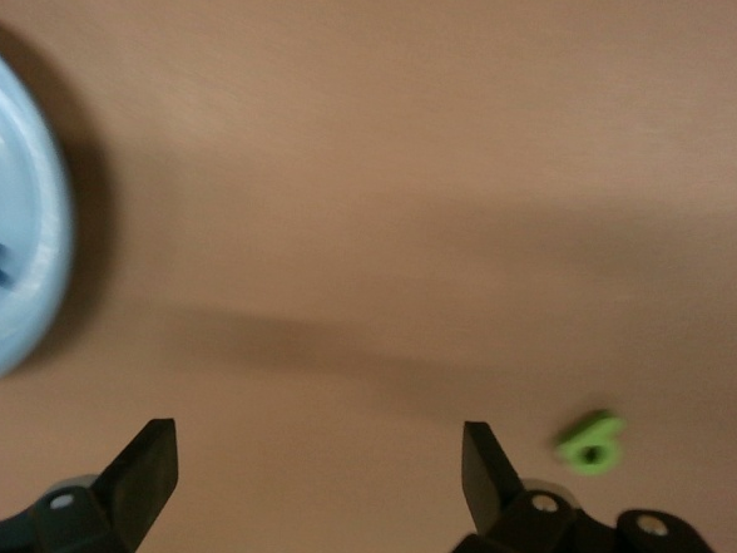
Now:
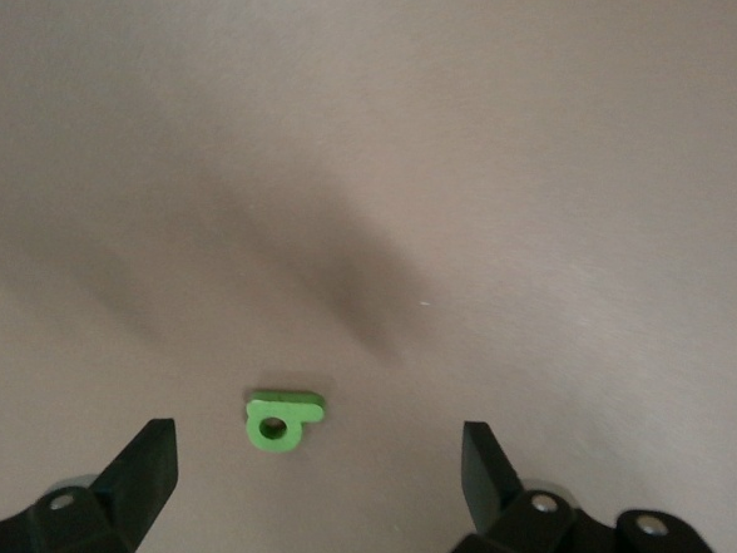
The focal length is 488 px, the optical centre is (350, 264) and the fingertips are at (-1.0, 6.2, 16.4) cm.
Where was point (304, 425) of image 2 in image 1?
[614, 448]
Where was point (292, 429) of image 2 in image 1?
[607, 453]
